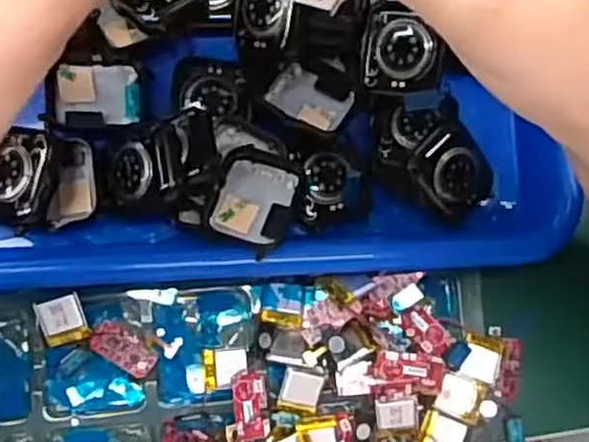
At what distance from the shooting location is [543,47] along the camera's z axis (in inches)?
6.62

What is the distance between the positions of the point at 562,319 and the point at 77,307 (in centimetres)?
22.9

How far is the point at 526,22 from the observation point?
163mm

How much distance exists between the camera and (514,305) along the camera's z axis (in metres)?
0.362

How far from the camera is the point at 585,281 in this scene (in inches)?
13.87

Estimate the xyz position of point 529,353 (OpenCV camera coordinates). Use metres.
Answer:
(0.117, 0.066, 0.362)

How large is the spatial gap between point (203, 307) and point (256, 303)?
2.5 cm

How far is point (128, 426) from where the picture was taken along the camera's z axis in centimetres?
32.9

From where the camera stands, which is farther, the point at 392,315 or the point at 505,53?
the point at 392,315

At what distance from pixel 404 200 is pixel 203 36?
0.392 feet

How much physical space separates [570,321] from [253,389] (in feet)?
0.522

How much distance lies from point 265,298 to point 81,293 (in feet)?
0.267

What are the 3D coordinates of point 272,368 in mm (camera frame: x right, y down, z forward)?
(-10, 68, 336)

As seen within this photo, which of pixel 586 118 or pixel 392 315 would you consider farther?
pixel 392 315

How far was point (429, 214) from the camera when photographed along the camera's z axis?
339mm

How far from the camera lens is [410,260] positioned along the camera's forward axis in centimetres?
34.0

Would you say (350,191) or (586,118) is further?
(350,191)

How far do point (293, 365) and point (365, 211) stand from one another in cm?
7.7

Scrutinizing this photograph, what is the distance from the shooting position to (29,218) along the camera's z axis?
308 mm

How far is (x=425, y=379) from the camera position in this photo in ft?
1.052

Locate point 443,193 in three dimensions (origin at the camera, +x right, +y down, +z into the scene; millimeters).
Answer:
(66, -12, 328)
